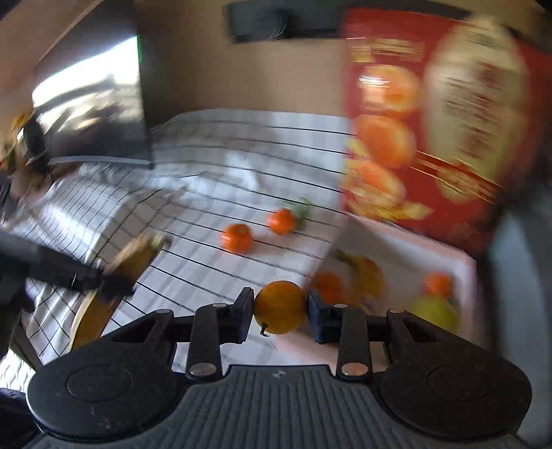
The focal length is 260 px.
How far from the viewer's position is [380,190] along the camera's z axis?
14.12 inches

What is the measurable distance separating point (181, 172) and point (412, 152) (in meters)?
0.47

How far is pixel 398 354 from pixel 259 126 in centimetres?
48.9

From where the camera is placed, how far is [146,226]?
1.533 feet

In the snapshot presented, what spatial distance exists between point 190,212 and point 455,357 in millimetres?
511

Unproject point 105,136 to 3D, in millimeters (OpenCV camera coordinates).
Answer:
(-409, -227, 475)

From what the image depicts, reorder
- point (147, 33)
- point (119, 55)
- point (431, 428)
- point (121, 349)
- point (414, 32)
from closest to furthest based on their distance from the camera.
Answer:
point (431, 428) → point (121, 349) → point (414, 32) → point (119, 55) → point (147, 33)

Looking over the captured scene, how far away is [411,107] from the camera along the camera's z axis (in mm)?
261

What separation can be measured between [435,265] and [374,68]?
289mm

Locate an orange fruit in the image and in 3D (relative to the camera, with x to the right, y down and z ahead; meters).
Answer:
[280, 307], at (0.001, 0.036, 0.120)

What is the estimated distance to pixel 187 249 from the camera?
429mm

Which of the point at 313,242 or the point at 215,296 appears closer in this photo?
the point at 215,296

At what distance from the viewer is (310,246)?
0.41 metres

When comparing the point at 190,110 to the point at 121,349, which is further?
the point at 190,110

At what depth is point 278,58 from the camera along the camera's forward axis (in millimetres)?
373

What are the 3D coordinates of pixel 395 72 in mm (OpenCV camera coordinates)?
(147, -201, 251)

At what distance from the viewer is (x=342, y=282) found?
32.7 centimetres

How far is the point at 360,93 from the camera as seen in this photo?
30.7cm
